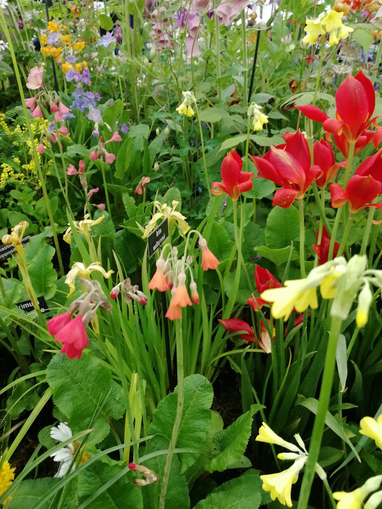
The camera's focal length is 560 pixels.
From the lens, the large green leaf @ 189,416 is about 0.69 m away.
From the lens, the red tulip-like flower @ 288,169 is about 0.63 m away.
From the lens, the black metal stake @ 167,344 is about 0.75 m away.
From the lens, the spot at pixel 72,384 is about 0.71 m away.
